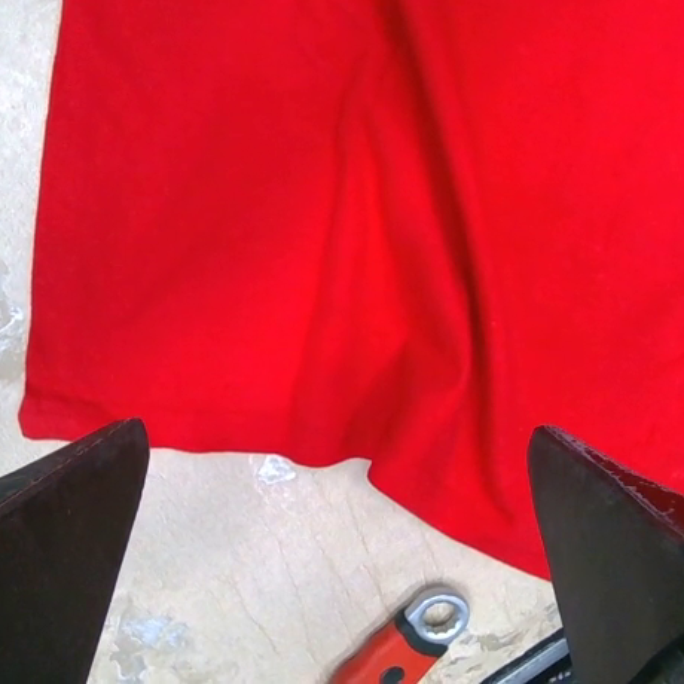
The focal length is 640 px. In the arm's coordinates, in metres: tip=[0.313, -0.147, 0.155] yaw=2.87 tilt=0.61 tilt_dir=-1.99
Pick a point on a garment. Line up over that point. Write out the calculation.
Garment: at (458, 207)
Going straight down, the gripper lands at: (317, 309)
Gap right in the picture ≈ 0.061 m
Gap up in the picture ≈ 0.045 m
Picture right, in the arm's axes = (cos(yaw), sin(yaw)) = (cos(2.87), sin(2.87)) = (-0.963, 0.268)
Picture up, in the arm's axes = (-sin(yaw), cos(yaw)) = (-0.268, -0.963)
Move = gap right × picture right + gap up × picture up = 0.061 × (-0.963, 0.268) + 0.045 × (-0.268, -0.963) = (-0.071, -0.027) m
Target = tip + move = (0.313, -0.147) + (-0.071, -0.027) = (0.242, -0.174) m
Distance to move = √((-0.071)² + (-0.027)²) = 0.076 m
Lined up before moving (within 0.02 m)? 0.076 ≥ 0.02, so no
